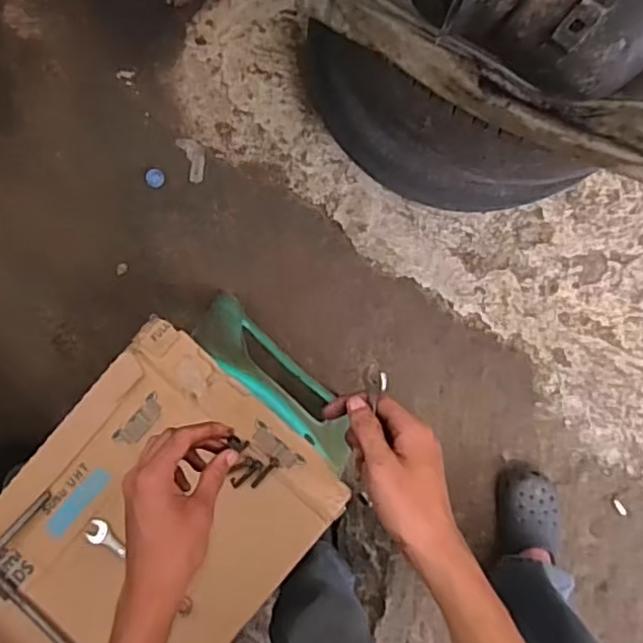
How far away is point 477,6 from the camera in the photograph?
54.5cm

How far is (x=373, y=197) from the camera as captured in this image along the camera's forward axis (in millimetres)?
1170

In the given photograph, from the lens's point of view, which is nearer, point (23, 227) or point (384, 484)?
point (384, 484)

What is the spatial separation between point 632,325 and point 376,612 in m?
0.680

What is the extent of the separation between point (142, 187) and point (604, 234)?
0.849 m

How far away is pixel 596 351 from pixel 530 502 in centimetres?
30.3

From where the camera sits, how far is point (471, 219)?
120.1 cm

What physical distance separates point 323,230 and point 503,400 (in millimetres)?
439

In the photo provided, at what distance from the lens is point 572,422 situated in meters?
1.200

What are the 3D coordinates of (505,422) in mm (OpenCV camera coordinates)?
(311, 173, 1187)

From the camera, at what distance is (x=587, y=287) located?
123.0 centimetres

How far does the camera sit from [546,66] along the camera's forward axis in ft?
1.831

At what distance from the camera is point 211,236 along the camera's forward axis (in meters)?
1.129

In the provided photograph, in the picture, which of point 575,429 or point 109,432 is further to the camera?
point 575,429

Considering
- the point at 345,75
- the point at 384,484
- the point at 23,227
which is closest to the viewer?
the point at 384,484

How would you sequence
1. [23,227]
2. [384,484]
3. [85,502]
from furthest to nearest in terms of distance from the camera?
[23,227]
[85,502]
[384,484]

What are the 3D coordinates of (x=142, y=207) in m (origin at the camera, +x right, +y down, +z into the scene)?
(-0.335, -0.213, 1.112)

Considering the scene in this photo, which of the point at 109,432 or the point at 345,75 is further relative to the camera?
the point at 345,75

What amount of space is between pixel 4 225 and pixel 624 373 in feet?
3.820

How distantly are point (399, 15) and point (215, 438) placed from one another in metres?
0.458

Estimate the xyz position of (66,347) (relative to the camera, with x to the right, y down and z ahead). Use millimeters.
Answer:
(-476, 46, 1108)

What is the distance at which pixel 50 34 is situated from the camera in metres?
1.065

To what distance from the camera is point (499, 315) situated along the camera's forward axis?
3.924ft
